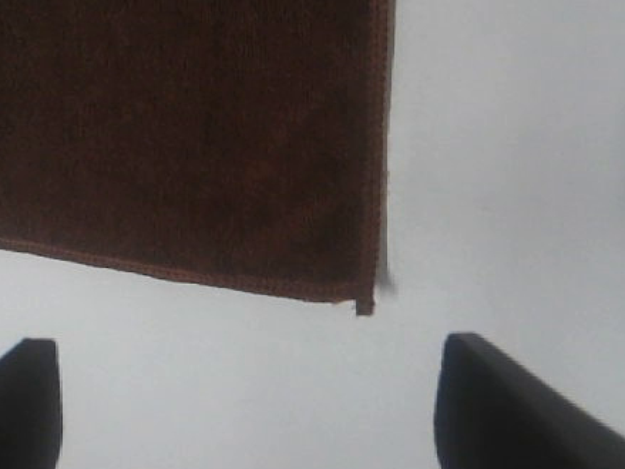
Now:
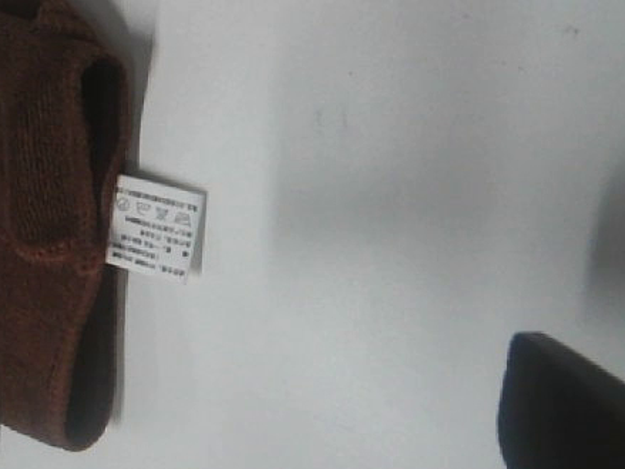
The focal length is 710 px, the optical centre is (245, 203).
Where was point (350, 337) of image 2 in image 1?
out of view
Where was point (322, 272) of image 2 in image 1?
out of view
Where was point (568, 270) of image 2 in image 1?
out of view
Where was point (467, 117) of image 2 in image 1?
out of view
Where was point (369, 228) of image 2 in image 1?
out of view
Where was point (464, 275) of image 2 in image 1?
out of view
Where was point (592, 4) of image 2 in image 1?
out of view
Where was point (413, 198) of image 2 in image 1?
out of view
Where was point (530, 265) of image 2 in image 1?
out of view
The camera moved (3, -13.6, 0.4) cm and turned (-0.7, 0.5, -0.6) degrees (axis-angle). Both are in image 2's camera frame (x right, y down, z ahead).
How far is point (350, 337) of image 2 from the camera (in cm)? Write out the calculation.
In image 1: out of view, so can't triangulate
Depth by eye ≈ 17.2 cm
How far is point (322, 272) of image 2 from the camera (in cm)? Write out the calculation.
In image 1: out of view, so can't triangulate
Depth by eye ≈ 17.2 cm
